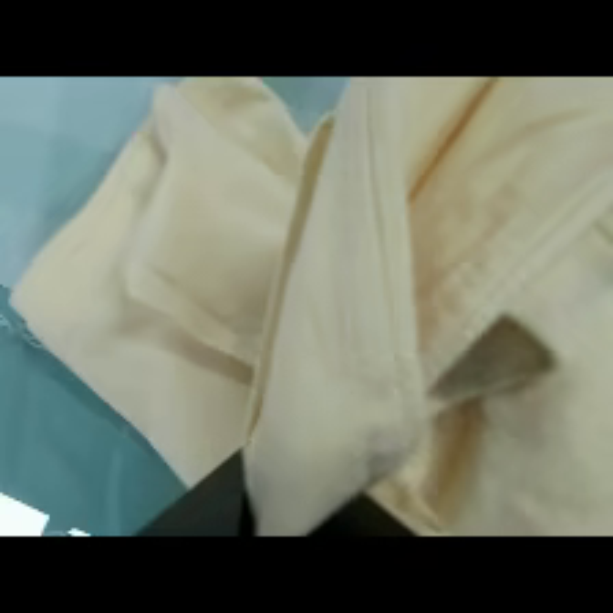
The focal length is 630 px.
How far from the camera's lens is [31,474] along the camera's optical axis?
0.32 meters

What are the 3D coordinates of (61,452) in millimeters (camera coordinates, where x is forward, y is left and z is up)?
(315, 102, -56)

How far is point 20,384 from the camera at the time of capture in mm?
317

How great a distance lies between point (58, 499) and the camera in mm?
319

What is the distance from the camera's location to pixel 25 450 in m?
0.32

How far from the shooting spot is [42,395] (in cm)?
31.4

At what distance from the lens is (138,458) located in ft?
0.99

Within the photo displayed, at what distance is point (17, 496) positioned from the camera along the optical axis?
327 mm

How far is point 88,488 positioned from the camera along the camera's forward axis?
0.31 meters

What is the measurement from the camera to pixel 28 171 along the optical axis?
30.8cm

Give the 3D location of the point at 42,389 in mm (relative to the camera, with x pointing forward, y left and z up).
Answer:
(314, 111, -24)
